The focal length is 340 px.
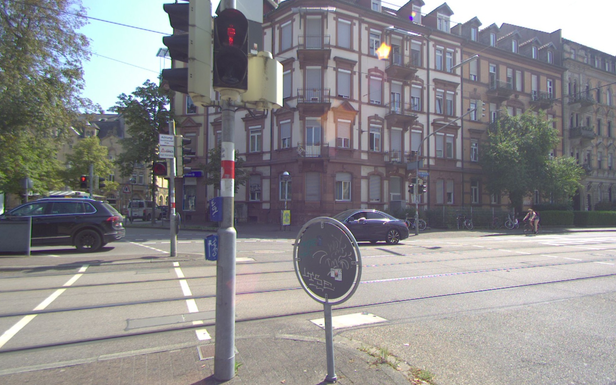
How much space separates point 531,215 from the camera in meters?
21.1

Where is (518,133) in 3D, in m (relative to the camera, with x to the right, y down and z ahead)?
(17.41, -4.70, 28.05)

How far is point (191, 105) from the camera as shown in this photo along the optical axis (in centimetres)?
273

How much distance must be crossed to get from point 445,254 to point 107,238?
1084 cm

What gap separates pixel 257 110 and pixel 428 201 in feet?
90.0

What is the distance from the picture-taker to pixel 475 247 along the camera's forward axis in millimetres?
12857

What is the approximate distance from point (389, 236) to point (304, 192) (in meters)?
11.2

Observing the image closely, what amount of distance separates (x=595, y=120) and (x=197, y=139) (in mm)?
44677

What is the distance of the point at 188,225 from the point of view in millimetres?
24607

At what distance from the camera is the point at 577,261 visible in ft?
32.0

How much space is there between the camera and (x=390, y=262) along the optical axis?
9.38m

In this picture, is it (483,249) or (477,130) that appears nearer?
(483,249)

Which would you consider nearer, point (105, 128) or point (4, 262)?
point (4, 262)

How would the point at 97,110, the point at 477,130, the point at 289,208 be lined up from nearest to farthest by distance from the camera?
1. the point at 97,110
2. the point at 289,208
3. the point at 477,130

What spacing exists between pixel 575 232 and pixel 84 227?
975 inches

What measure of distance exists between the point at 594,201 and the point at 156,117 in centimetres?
4617

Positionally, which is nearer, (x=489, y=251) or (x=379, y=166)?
(x=489, y=251)

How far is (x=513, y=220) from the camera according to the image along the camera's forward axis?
25286mm

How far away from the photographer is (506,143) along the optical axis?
25831 millimetres

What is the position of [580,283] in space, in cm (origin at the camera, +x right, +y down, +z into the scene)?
(552, 176, 685)

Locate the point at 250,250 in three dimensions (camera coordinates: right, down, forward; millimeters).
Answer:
(-2001, 1910, 11643)

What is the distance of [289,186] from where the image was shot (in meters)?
24.6

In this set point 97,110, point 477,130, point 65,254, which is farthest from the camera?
point 477,130
